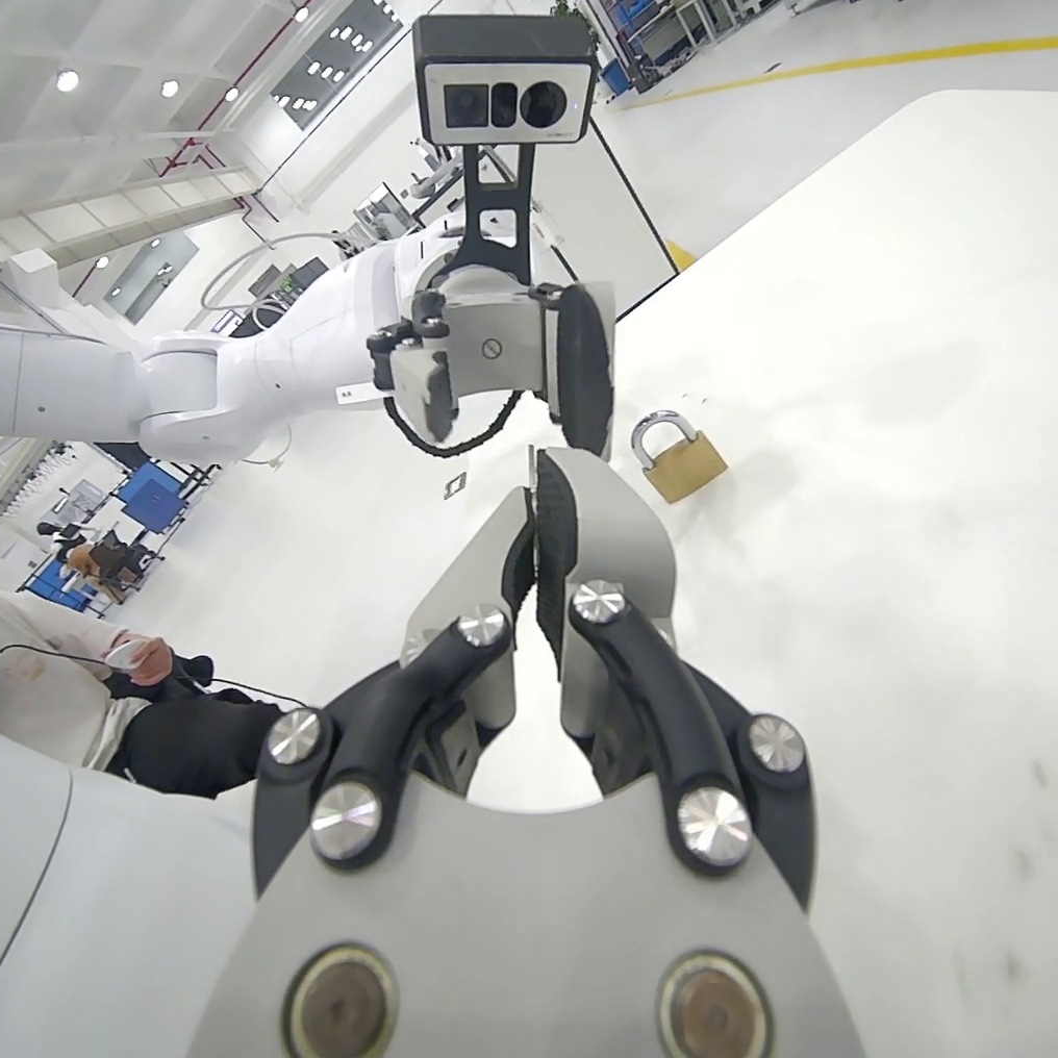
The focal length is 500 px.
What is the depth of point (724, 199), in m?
2.359
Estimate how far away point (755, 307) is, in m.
0.408
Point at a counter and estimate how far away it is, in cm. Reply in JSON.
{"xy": [934, 373], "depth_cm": 25.7}
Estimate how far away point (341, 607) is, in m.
2.298
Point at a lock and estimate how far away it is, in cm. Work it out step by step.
Location: (681, 461)
Endpoints: (644, 474), (701, 432)
Size in pixels = √((701 - 644)² + (474 - 432)²) = 71 px
Real size ≈ 4.2 cm
Distance = focal length · real size / size in pixels = 500 · 4.2 / 71 = 29.6 cm
